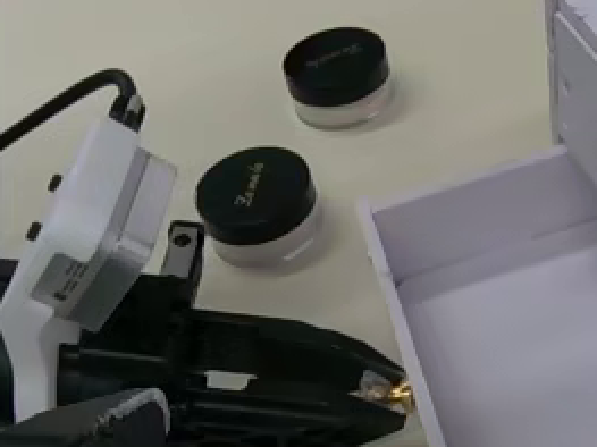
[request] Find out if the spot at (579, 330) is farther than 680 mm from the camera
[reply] No.
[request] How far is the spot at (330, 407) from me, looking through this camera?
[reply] Approx. 281 mm.
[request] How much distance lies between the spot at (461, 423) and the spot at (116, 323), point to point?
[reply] Approx. 126 mm.
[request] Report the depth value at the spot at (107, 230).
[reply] Approx. 232 mm.
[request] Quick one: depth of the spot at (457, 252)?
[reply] Approx. 347 mm.
